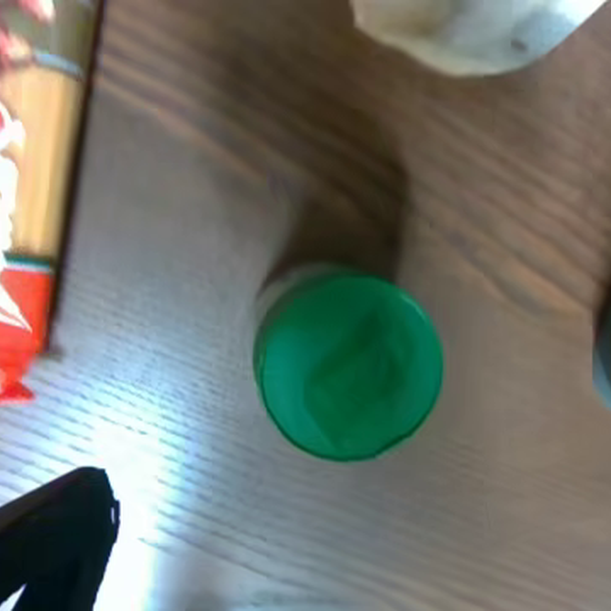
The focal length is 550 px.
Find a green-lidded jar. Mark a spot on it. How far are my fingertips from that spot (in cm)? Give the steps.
Where the fingertips would meet: pixel (373, 501), depth ~ 9.5 cm
Green-lidded jar: pixel (347, 341), depth ~ 18.8 cm
Forward = object depth - fingertip depth = 18.8 - 9.5 = 9.3 cm
Right of the fingertips ~ -1.0 cm
Down from the fingertips ~ -2.2 cm
Straight-line distance = sqrt(forward**2 + right**2 + down**2) = sqrt(9.3**2 + (-1.0)**2 + (-2.2)**2) = 9.6 cm
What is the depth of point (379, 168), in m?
0.27
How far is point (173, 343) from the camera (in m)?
0.25
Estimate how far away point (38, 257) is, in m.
0.21
